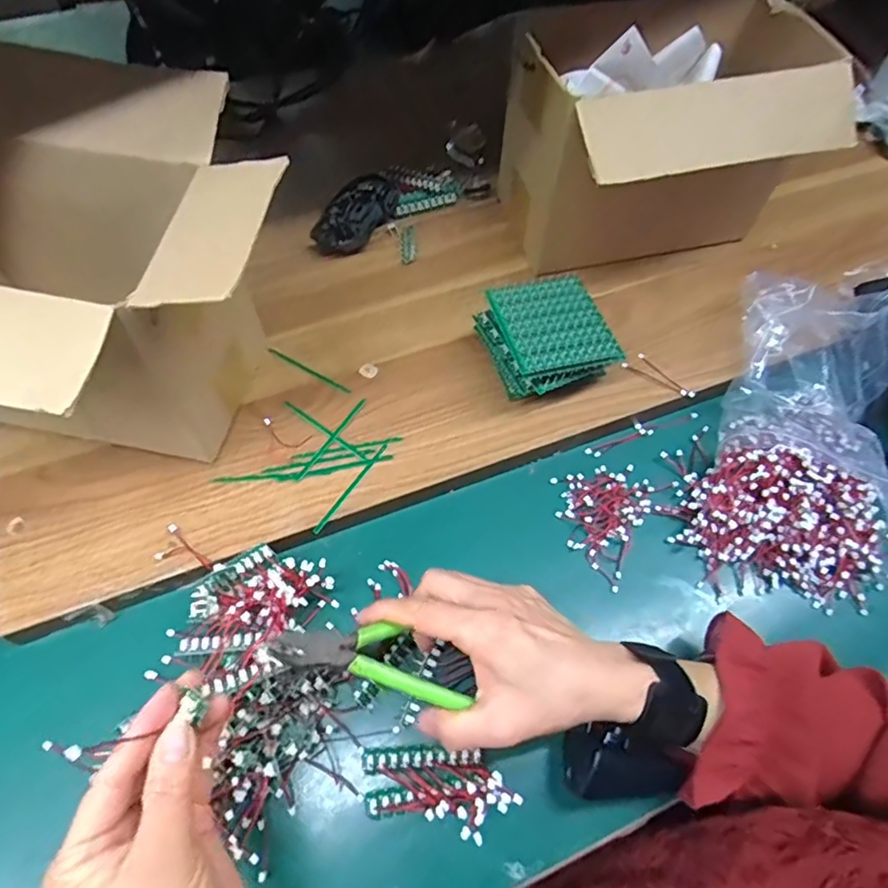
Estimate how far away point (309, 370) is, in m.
0.49
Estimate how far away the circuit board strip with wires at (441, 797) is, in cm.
33.9
